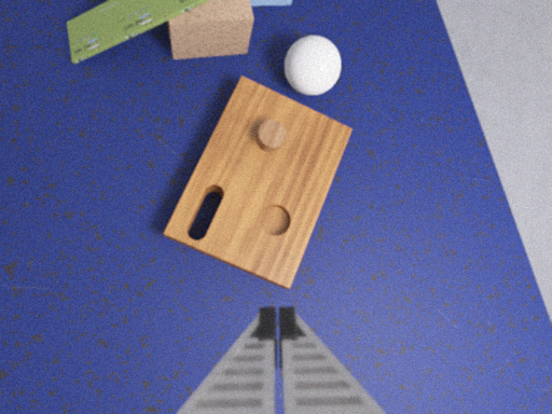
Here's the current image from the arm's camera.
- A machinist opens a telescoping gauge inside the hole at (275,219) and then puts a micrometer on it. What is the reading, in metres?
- 0.029 m
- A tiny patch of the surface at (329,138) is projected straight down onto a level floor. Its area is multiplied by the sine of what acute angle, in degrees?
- 90°
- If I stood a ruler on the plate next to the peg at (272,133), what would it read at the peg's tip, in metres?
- 0.016 m
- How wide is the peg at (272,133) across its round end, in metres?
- 0.027 m
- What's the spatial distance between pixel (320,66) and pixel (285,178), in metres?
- 0.112 m
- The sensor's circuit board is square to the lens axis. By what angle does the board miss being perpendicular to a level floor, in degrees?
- 74°
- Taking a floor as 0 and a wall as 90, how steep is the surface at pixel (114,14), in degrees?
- 31°
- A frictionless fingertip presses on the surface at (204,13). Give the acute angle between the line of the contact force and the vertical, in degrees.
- 0°
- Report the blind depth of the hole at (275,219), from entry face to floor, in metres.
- 0.010 m
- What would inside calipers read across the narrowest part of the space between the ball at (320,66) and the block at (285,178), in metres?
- 0.014 m
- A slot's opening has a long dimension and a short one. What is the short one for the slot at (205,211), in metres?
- 0.018 m
